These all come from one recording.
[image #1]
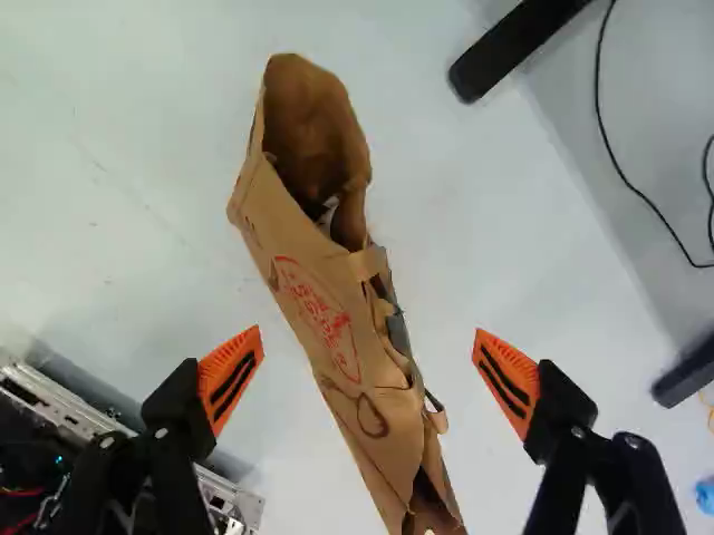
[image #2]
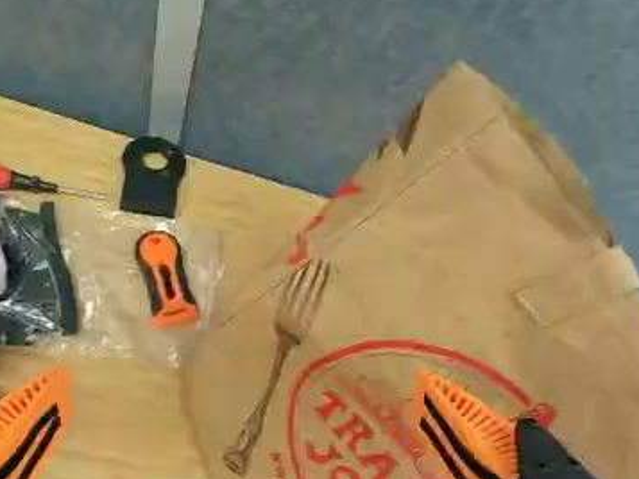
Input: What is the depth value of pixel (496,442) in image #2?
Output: The distance between the lens and pixel (496,442) in image #2 is 5.4 inches.
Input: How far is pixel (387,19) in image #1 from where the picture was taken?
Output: Measured from the camera, pixel (387,19) in image #1 is 14.9 inches away.
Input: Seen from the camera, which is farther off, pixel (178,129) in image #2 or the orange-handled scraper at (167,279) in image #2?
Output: Between pixel (178,129) in image #2 and the orange-handled scraper at (167,279) in image #2, the more distant from the lens is pixel (178,129) in image #2.
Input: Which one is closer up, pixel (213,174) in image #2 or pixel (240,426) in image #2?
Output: In the depth comparison of pixel (213,174) in image #2 and pixel (240,426) in image #2, the closer one is pixel (240,426) in image #2.
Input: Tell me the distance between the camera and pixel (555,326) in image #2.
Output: Measured from the camera, pixel (555,326) in image #2 is 9.0 inches away.
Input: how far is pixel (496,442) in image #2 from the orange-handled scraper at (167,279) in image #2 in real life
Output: The distance separating the orange-handled scraper at (167,279) in image #2 and pixel (496,442) in image #2 is roughly 14.5 inches.
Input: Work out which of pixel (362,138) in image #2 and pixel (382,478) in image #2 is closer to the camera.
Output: Checking pixel (362,138) in image #2 against pixel (382,478) in image #2, the one with less depth is pixel (382,478) in image #2.
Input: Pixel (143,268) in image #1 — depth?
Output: The image puts pixel (143,268) in image #1 at a depth of 17.0 inches.
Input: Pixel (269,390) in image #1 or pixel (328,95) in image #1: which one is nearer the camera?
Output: Between pixel (269,390) in image #1 and pixel (328,95) in image #1, the one that comes first in depth is pixel (328,95) in image #1.
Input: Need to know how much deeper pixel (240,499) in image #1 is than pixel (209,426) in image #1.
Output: Pixel (240,499) in image #1 is farther from the camera than pixel (209,426) in image #1 by 14.8 inches.
